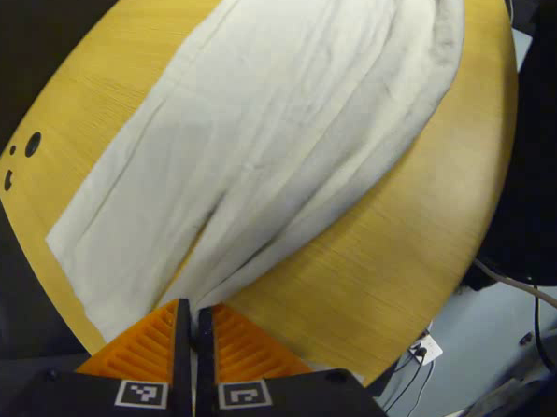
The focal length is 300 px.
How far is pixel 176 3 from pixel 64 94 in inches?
11.67

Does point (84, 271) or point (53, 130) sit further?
point (53, 130)

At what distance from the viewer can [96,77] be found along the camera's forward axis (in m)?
0.396

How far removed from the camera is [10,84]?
1.211 ft

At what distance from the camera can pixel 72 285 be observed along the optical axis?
0.288 meters

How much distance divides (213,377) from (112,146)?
34.8 centimetres

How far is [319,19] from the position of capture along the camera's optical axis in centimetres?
27.4

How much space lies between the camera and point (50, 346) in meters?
0.491

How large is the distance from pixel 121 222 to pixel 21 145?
393mm

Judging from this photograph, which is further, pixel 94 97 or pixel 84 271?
pixel 94 97

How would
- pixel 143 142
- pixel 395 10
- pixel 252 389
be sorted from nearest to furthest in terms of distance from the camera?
pixel 252 389 → pixel 395 10 → pixel 143 142

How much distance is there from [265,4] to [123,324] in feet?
1.531

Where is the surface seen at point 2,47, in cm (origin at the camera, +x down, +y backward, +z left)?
(-33.7, -29.3, 49.5)

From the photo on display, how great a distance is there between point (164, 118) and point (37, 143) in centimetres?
32.2

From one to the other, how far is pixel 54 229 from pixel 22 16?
1.581ft

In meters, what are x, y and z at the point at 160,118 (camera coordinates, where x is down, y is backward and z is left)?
(-0.120, -0.313, 0.135)

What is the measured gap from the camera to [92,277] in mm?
283

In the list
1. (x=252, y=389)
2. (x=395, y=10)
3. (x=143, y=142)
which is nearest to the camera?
(x=252, y=389)

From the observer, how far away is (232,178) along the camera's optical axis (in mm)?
256

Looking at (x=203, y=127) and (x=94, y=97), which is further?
(x=94, y=97)

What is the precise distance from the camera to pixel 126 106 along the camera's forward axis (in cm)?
34.6

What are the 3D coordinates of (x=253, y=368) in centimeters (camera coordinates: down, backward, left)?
(6.3, -9.0, 0.4)

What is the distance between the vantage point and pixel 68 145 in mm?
369
